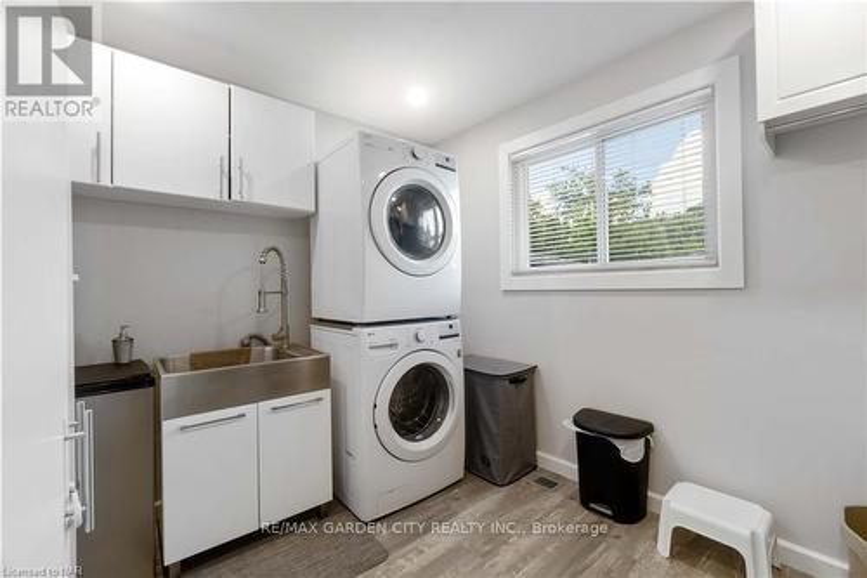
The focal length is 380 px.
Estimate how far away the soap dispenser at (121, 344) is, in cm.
180.7
